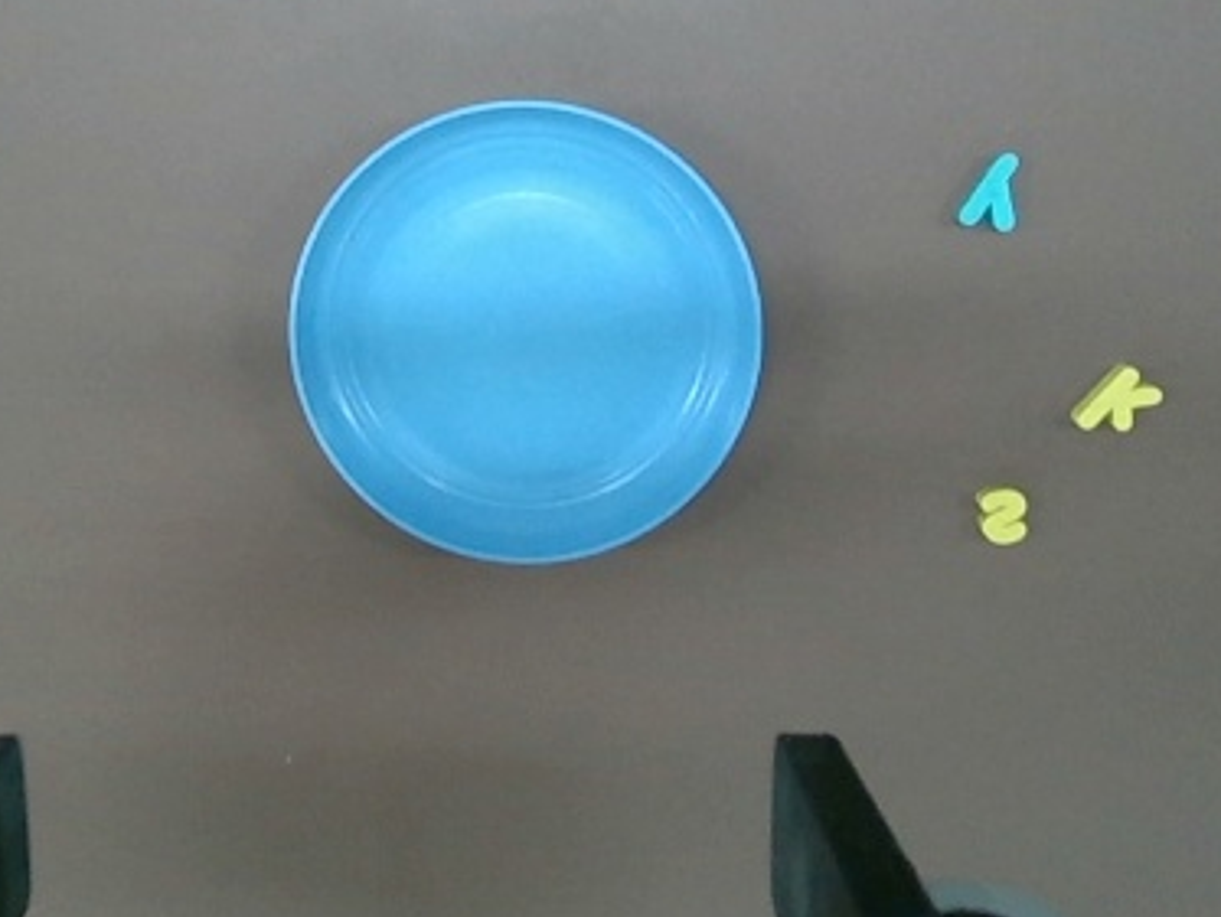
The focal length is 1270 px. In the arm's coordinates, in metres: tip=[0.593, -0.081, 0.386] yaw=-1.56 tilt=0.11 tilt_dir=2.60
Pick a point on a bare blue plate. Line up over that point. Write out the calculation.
Bare blue plate: pixel (527, 327)
Spot straight below the gripper: (513, 263)
Error right in the image ≈ 0.006 m
Error up in the image ≈ -0.028 m
Image right, in the arm's axes = (cos(yaw), sin(yaw)) = (cos(-1.56), sin(-1.56)) = (0.011, -1.000)
Image up, in the arm's axes = (-sin(yaw), cos(yaw)) = (1.000, 0.011)
Move = error right × image right + error up × image up = 0.006 × (0.011, -1.000) + (-0.028) × (1.000, 0.011) = (-0.028, -0.006) m
New position = tip + move = (0.593, -0.081) + (-0.028, -0.006) = (0.565, -0.087) m
Distance to move = √((-0.028)² + (-0.006)²) = 0.029 m
Lined up to begin with (within 0.02 m)? 0.029 ≥ 0.02, so no
